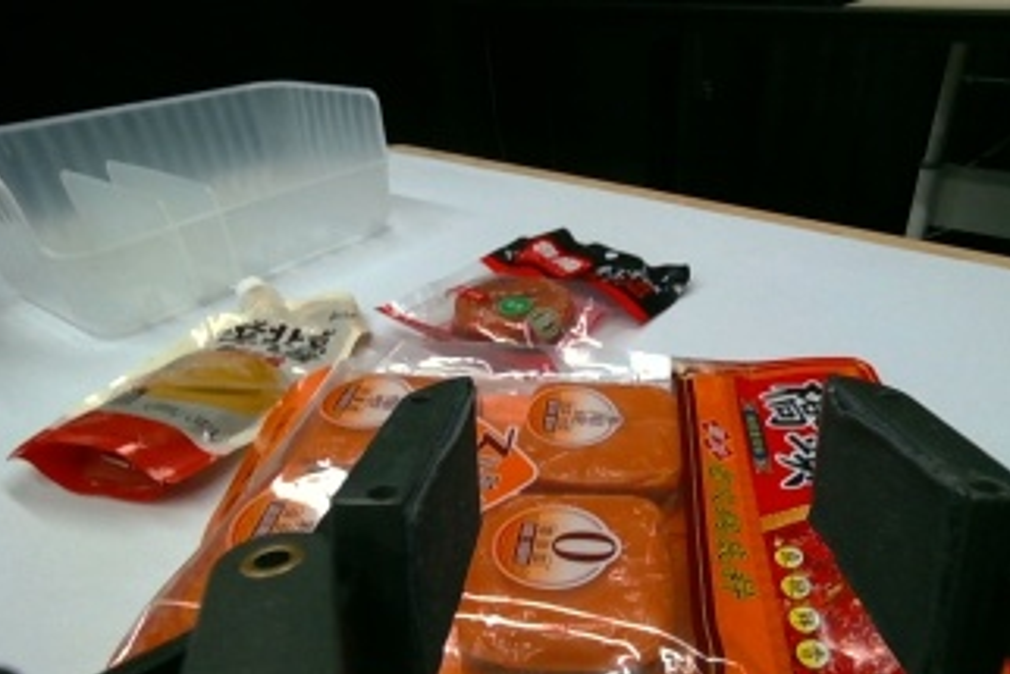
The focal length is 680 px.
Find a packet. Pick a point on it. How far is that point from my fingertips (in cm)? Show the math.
Where the fingertips would meet: pixel (642, 416), depth: about 11.2 cm
Packet: pixel (167, 421), depth: about 26.5 cm
Ahead = object depth - fingertip depth = 26.5 - 11.2 = 15.3 cm
Right of the fingertips: about -17.3 cm
Down from the fingertips: about 1.1 cm
Distance = sqrt(ahead^2 + right^2 + down^2) = sqrt(15.3^2 + (-17.3)^2 + 1.1^2) = 23.1 cm
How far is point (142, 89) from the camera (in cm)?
107.1
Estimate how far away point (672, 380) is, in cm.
29.8
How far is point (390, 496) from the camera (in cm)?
7.0
